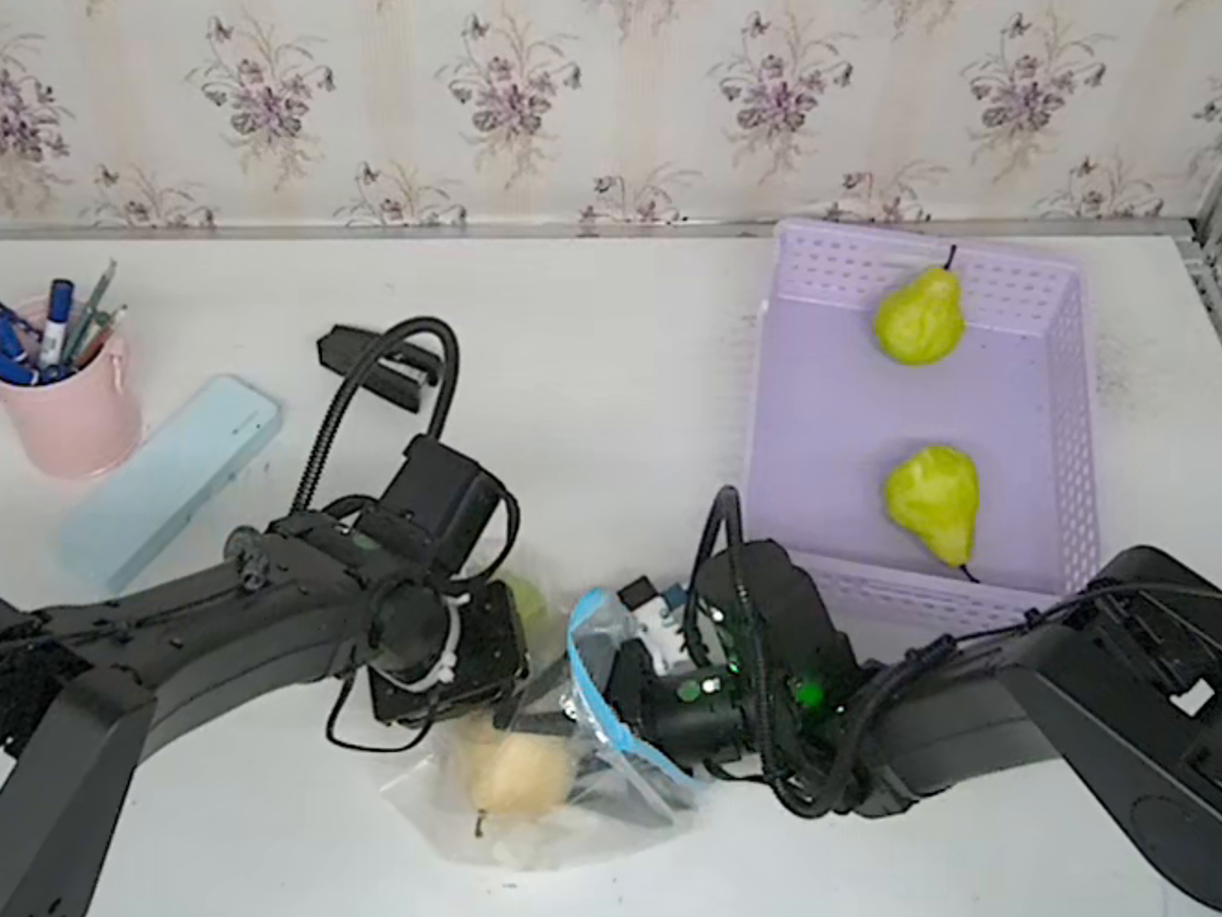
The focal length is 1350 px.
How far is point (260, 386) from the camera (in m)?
1.093
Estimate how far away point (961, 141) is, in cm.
121.3
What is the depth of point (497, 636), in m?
0.833
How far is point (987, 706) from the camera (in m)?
0.615
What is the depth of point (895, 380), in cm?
111.8
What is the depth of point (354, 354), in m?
1.107
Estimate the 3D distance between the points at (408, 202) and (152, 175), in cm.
22.9
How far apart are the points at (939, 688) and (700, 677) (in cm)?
20.9
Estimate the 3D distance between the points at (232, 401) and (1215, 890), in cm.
78.7
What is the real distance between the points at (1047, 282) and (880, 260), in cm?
13.5
